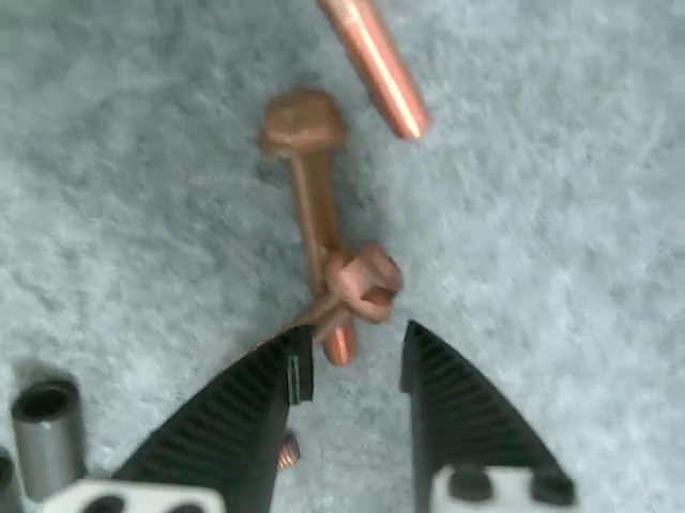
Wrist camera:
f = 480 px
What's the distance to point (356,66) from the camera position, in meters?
~0.105 meters

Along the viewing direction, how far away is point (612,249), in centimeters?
~13.4 centimeters

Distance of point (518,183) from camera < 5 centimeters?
no

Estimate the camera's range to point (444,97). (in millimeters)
~114 millimeters

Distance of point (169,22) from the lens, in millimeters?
~104 millimeters

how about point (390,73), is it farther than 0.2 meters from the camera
no

